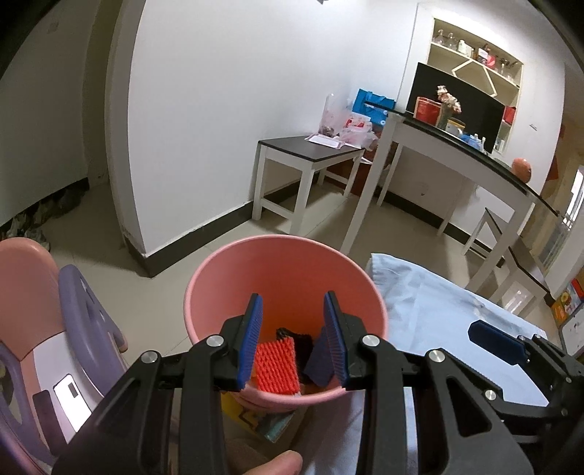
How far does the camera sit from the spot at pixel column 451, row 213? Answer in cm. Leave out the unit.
156.1
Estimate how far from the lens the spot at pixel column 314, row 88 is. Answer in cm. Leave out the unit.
115.1
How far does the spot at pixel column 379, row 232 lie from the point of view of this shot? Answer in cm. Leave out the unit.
144.5
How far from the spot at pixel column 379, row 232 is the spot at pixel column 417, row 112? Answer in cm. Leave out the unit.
91.0
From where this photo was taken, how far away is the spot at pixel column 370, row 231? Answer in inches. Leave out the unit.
56.3
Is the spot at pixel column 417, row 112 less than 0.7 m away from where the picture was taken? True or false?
false
